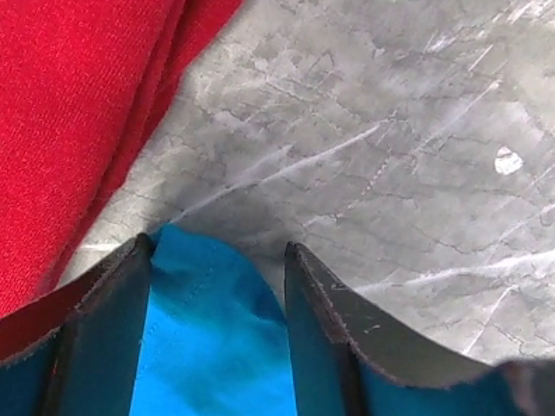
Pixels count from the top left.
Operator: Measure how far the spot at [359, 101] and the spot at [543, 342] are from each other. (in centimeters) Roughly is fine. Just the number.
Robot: 9
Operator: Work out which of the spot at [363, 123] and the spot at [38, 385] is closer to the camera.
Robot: spot at [38, 385]
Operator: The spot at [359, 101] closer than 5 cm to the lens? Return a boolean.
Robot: false
